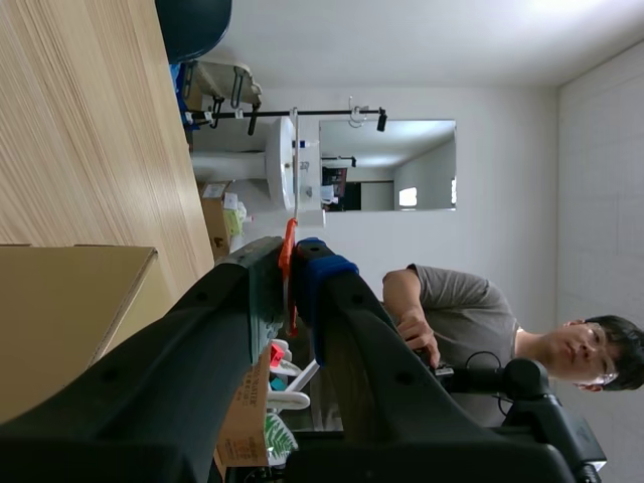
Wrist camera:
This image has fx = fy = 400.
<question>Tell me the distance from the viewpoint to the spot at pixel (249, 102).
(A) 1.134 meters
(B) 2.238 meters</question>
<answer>B</answer>
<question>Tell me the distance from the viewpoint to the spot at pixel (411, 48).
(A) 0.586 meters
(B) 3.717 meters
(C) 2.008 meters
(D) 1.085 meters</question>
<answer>C</answer>
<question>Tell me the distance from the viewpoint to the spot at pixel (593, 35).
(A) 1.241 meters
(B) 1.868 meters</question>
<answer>B</answer>
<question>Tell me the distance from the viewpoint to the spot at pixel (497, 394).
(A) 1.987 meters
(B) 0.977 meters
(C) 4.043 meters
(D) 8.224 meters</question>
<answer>B</answer>
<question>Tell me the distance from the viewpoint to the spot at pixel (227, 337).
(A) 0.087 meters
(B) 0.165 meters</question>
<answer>A</answer>
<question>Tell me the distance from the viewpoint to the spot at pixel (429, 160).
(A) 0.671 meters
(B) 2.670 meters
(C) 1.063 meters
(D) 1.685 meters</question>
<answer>B</answer>
